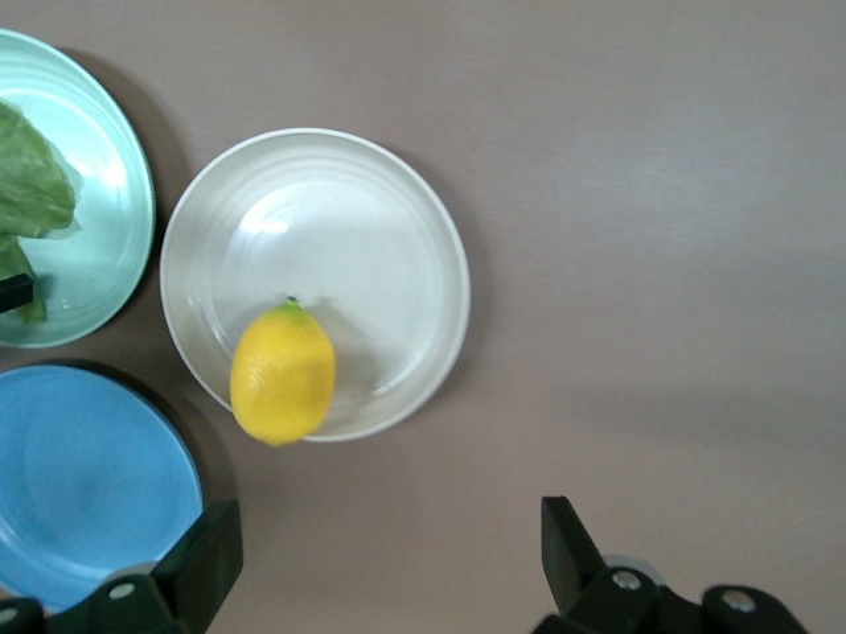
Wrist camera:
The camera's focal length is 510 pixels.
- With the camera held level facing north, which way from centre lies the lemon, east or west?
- west
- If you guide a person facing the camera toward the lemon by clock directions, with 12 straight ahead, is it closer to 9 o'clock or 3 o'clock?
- 3 o'clock
